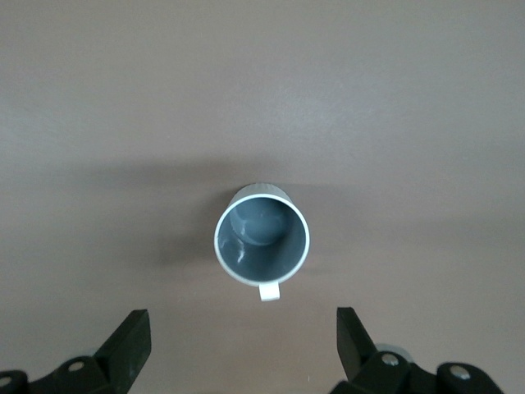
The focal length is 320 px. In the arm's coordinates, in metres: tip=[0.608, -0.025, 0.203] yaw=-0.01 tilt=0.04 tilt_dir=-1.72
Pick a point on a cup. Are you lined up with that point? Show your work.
Cup: at (261, 241)
Going straight down, the gripper lands at: (254, 223)
Offset right in the picture ≈ 0.007 m
Offset up in the picture ≈ -0.023 m
Picture right, in the arm's axes = (cos(yaw), sin(yaw)) = (cos(-0.01), sin(-0.01)) = (1.000, -0.010)
Picture up, in the arm's axes = (-sin(yaw), cos(yaw)) = (0.010, 1.000)
Move = offset right × picture right + offset up × picture up = 0.007 × (1.000, -0.010) + (-0.023) × (0.010, 1.000) = (0.007, -0.023) m
Goal = tip + move = (0.608, -0.025) + (0.007, -0.023) = (0.615, -0.048) m
Distance to move = √(0.007² + (-0.023)²) = 0.024 m
Lined up (within 0.02 m)? 0.024 ≥ 0.02, so no
